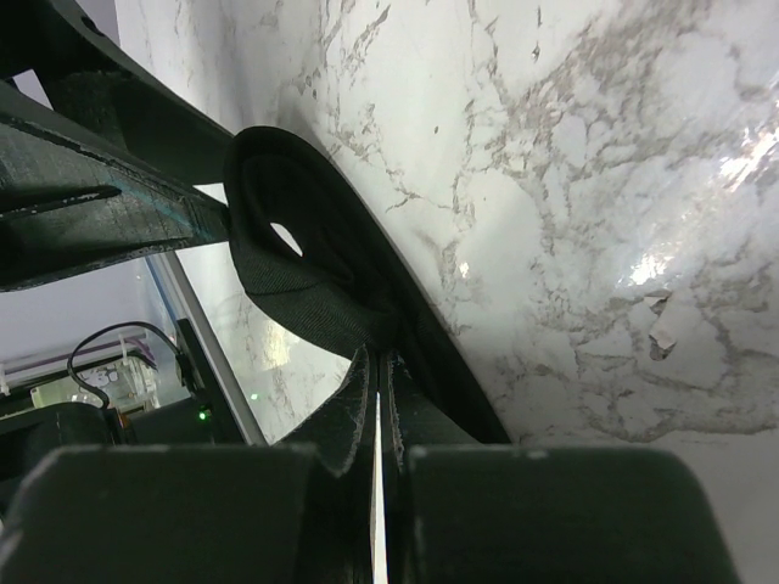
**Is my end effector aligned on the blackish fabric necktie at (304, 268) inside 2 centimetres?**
No

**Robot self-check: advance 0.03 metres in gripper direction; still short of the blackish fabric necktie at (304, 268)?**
No

